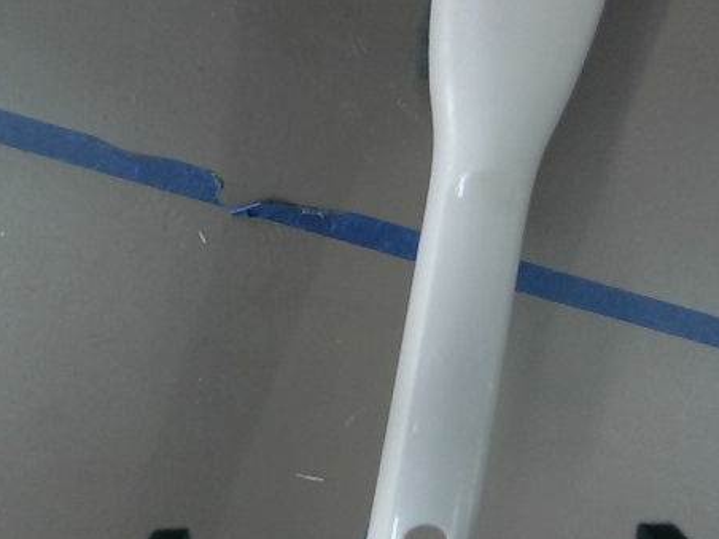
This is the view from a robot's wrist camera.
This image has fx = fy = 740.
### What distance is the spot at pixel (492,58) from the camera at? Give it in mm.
It's roughly 164 mm from the lens.

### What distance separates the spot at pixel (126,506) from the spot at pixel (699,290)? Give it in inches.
My estimate is 8.2 in.

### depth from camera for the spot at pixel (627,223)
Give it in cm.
22.9 cm or so.

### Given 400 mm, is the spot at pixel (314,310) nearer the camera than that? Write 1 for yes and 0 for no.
1

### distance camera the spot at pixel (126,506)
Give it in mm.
That's 259 mm.

